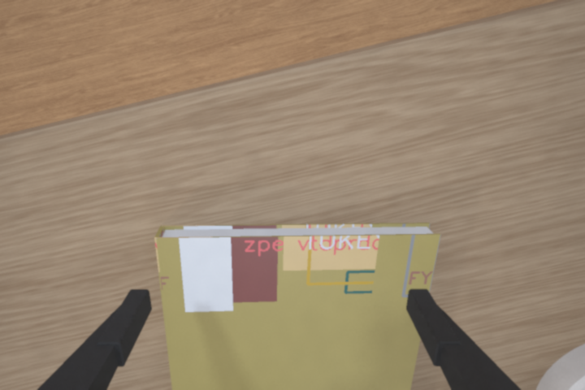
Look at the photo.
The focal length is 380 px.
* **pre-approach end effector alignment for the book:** 0.7cm to the right / 3.6cm down
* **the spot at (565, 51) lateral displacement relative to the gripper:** 13.7cm to the right
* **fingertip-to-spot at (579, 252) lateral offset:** 17.8cm to the right
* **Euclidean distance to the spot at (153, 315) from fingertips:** 10.5cm
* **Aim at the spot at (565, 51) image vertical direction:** Up
